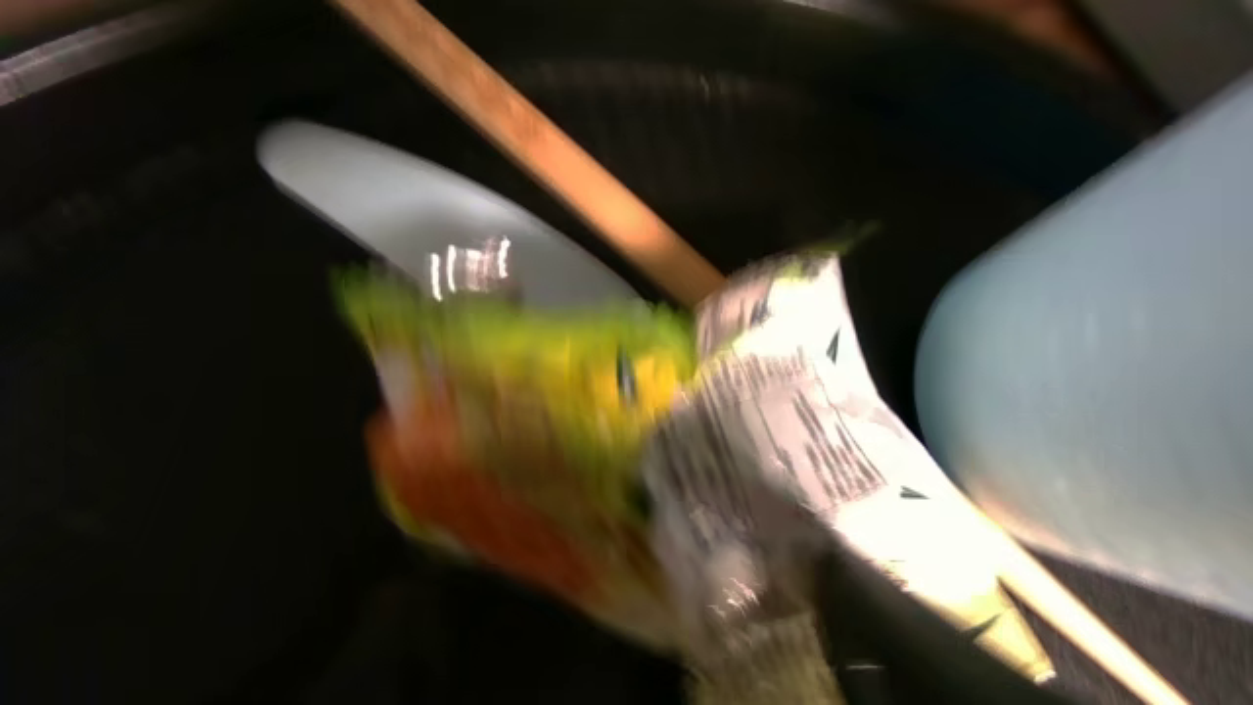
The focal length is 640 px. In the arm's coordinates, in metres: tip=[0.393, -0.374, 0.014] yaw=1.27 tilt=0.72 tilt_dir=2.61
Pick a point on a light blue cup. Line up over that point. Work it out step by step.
Light blue cup: at (1085, 378)
Going straight down, the gripper lands at: (625, 578)
Error right in the picture ~ 0.051 m
Error up in the picture ~ 0.026 m
Picture right, in the arm's axes = (cos(yaw), sin(yaw)) = (cos(1.27), sin(1.27)) = (0.296, 0.955)
Picture up, in the arm's axes = (-sin(yaw), cos(yaw)) = (-0.955, 0.296)
Move = error right * picture right + error up * picture up = 0.051 * (0.296, 0.955) + 0.026 * (-0.955, 0.296) = (-0.010, 0.056) m
New position = tip + move = (0.393, -0.374) + (-0.010, 0.056) = (0.383, -0.318) m
Length of the move = sqrt((-0.010)**2 + 0.056**2) = 0.057 m
Lined up before moving (within 0.02 m)? 0.057 >= 0.02, so no
